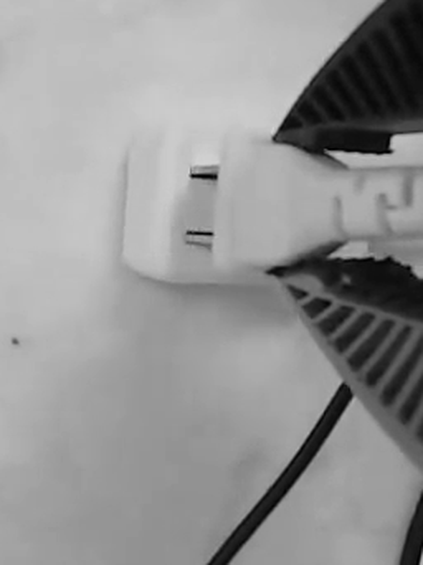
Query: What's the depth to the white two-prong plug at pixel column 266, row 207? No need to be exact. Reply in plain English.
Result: In camera coordinates, the white two-prong plug at pixel column 266, row 207 has a depth of 5 inches.
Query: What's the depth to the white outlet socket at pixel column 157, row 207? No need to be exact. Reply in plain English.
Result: The white outlet socket at pixel column 157, row 207 lies at roughly 6 inches from the camera.
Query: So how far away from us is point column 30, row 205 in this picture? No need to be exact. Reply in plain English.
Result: From where the picture was taken, point column 30, row 205 is about 5 inches away.
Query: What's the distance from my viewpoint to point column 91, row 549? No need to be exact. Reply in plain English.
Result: The photo places point column 91, row 549 at a depth of 6 inches.
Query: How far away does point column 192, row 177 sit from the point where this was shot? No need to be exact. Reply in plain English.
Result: From the lens, point column 192, row 177 is about 6 inches away.
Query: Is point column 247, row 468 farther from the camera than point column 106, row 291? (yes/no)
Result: Yes
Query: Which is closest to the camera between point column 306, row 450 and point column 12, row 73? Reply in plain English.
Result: Between point column 12, row 73 and point column 306, row 450, the nearer to the camera turns out to be point column 12, row 73.
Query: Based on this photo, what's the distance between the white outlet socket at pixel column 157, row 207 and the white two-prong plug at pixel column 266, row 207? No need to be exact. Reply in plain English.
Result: The distance of the white outlet socket at pixel column 157, row 207 from the white two-prong plug at pixel column 266, row 207 is about 1 inch.
